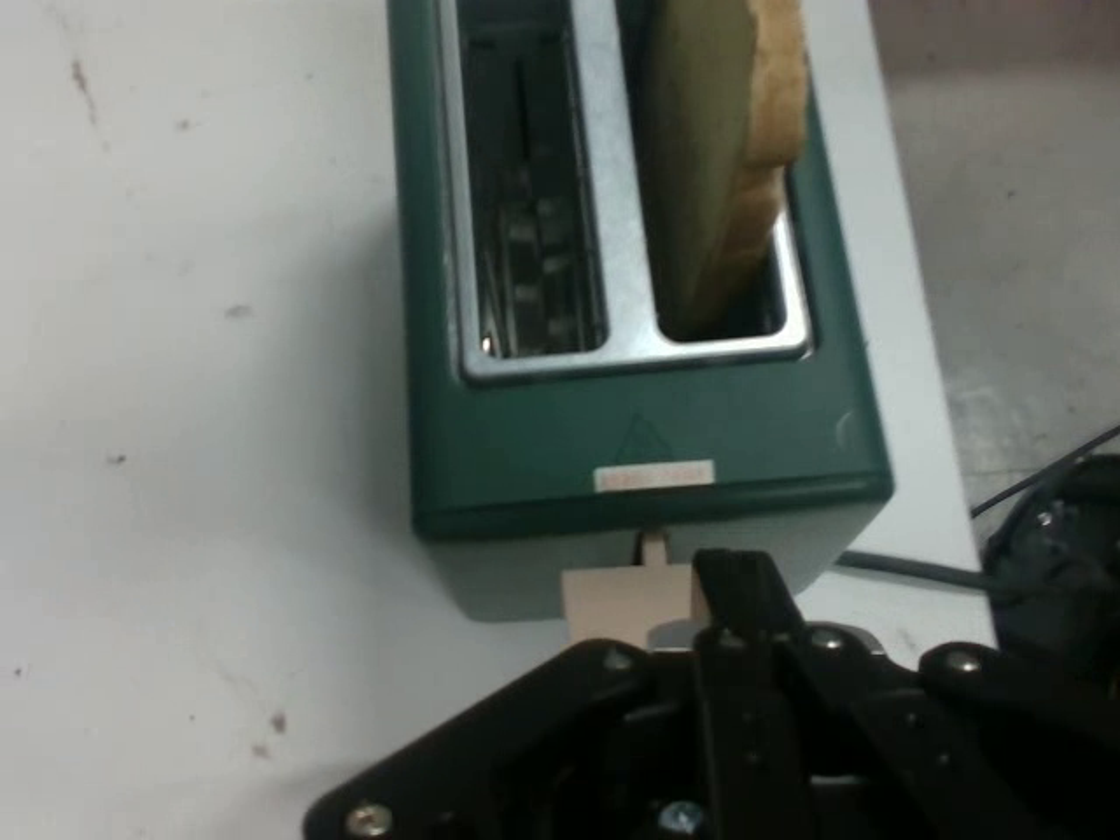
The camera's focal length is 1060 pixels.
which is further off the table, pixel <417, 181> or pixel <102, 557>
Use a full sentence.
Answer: Of pixel <417, 181> and pixel <102, 557>, pixel <417, 181> is higher.
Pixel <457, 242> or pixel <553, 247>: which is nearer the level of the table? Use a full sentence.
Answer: The one that's lower is pixel <553, 247>.
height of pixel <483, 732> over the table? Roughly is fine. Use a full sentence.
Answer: Pixel <483, 732> is 31 centimetres above the table.
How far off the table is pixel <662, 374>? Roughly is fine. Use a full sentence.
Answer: Pixel <662, 374> is 17 centimetres above the table.
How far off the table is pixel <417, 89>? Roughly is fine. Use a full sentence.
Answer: Measured up from the table, pixel <417, 89> is at 16 centimetres.
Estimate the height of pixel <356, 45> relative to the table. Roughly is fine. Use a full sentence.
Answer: Relative to the table, the height of pixel <356, 45> is 0 centimetres.
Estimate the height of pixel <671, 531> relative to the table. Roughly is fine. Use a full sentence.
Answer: Measured up from the table, pixel <671, 531> is at 15 centimetres.
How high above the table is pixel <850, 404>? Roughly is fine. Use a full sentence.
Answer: Measured up from the table, pixel <850, 404> is at 17 centimetres.
